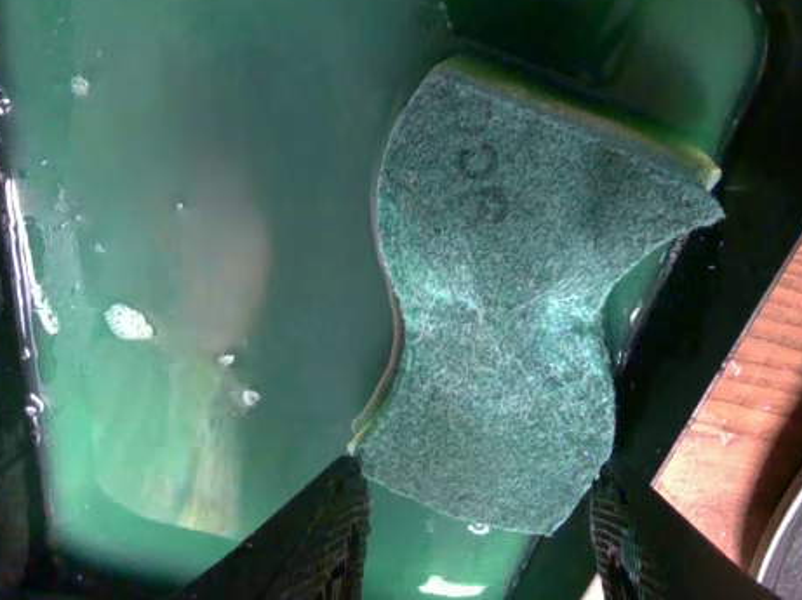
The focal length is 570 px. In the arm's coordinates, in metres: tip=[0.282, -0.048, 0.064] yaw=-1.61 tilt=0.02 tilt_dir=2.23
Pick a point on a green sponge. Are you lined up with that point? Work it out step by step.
Green sponge: at (517, 305)
Where the gripper would land: (479, 342)
Offset right in the image ≈ 0.009 m
Offset up in the image ≈ 0.011 m
Image right, in the arm's axes = (cos(yaw), sin(yaw)) = (cos(-1.61), sin(-1.61)) = (-0.039, -0.999)
Image up, in the arm's axes = (-sin(yaw), cos(yaw)) = (0.999, -0.039)
Move = offset right × image right + offset up × image up = 0.009 × (-0.039, -0.999) + 0.011 × (0.999, -0.039) = (0.011, -0.009) m
Goal = tip + move = (0.282, -0.048) + (0.011, -0.009) = (0.293, -0.057) m
Length of the move = √(0.011² + (-0.009)²) = 0.014 m
Lined up (within 0.02 m)? 0.014 < 0.02, so yes
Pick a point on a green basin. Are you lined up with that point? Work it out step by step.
Green basin: at (180, 235)
Where the gripper would land: (479, 342)
Offset right in the image ≈ -0.083 m
Offset up in the image ≈ 0.016 m
Image right, in the arm's axes = (cos(yaw), sin(yaw)) = (cos(-1.61), sin(-1.61)) = (-0.039, -0.999)
Image up, in the arm's axes = (-sin(yaw), cos(yaw)) = (0.999, -0.039)
Move = offset right × image right + offset up × image up = -0.083 × (-0.039, -0.999) + 0.016 × (0.999, -0.039) = (0.019, 0.082) m
Goal = tip + move = (0.282, -0.048) + (0.019, 0.082) = (0.301, 0.034) m
Length of the move = √(0.019² + 0.082²) = 0.084 m
Lined up (within 0.02 m)? 0.084 ≥ 0.02, so no
